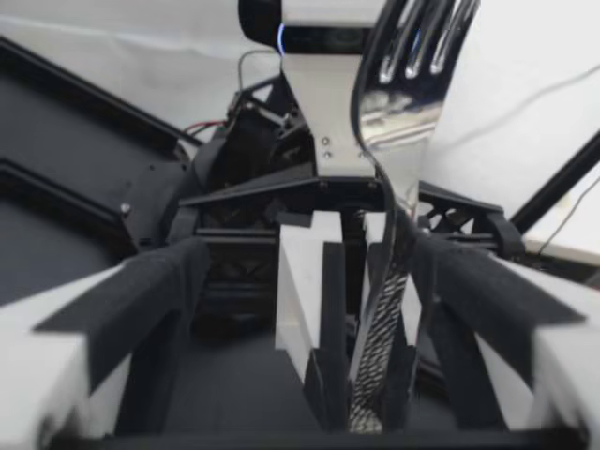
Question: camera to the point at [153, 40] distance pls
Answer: ~781mm.

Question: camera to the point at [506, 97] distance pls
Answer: ~733mm.

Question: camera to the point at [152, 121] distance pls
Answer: ~655mm.

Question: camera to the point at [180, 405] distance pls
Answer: ~467mm.

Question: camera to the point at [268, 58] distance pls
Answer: ~843mm.

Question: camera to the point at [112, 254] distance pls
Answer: ~533mm.

